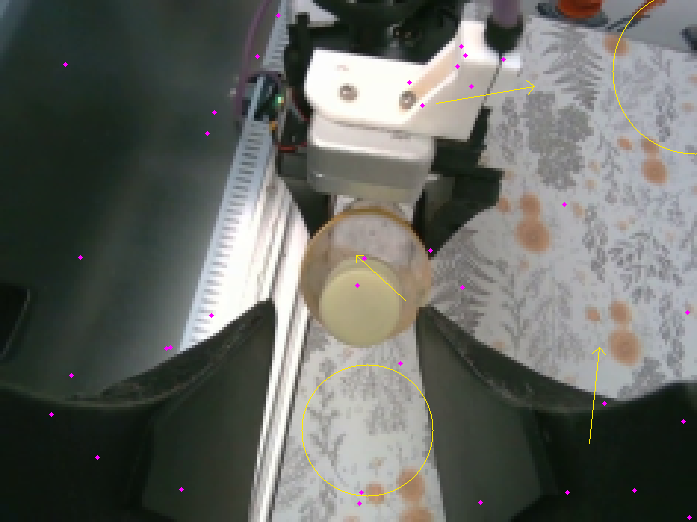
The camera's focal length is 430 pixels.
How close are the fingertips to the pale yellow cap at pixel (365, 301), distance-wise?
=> approximately 0.9 cm
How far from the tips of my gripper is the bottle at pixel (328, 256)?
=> approximately 3.9 cm
